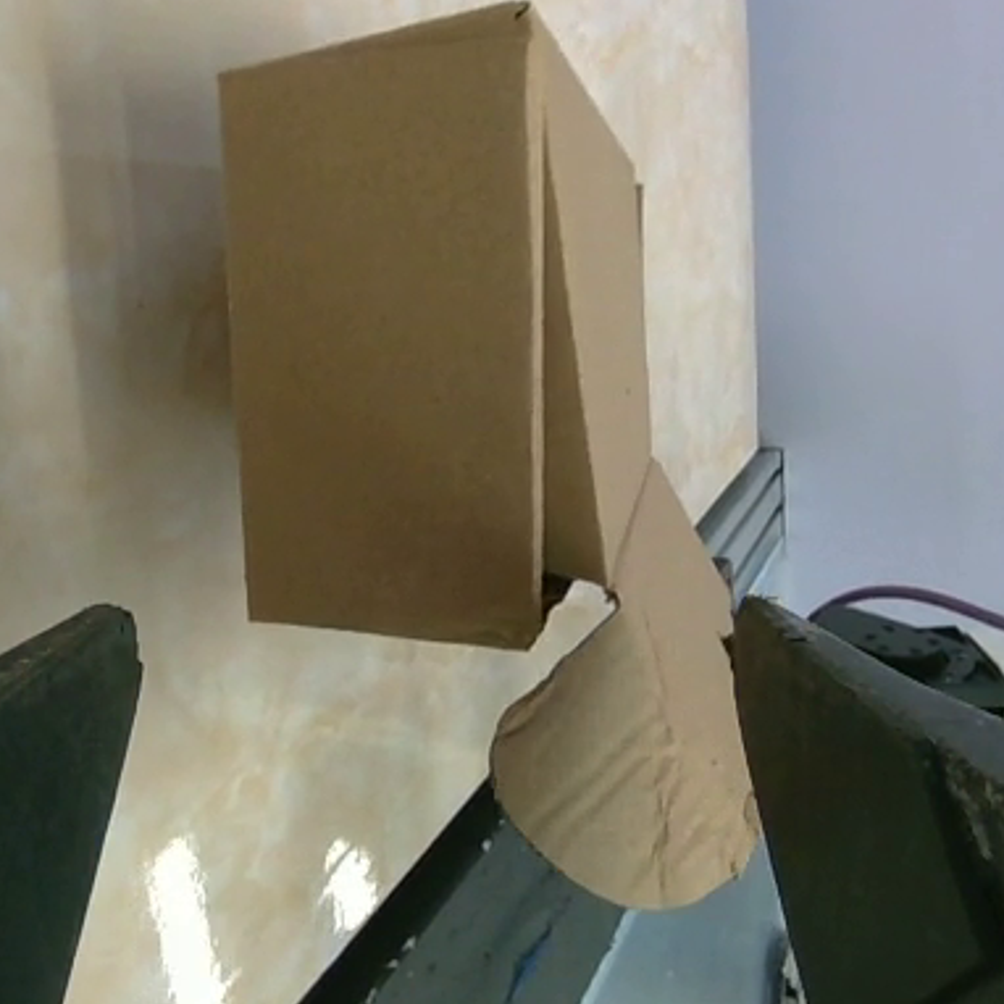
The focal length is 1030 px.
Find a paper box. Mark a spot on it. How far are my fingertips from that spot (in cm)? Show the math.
Where the fingertips would meet: pixel (430, 628), depth ~ 14.9 cm
Paper box: pixel (437, 237), depth ~ 15.7 cm
Forward = object depth - fingertip depth = 15.7 - 14.9 = 0.8 cm
Right of the fingertips ~ 0.1 cm
Down from the fingertips ~ -5.9 cm
Total distance = sqrt(forward**2 + right**2 + down**2) = sqrt(0.8**2 + 0.1**2 + (-5.9)**2) = 6.0 cm
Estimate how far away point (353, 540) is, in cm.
17.3
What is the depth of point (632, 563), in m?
0.183
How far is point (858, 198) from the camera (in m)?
0.715
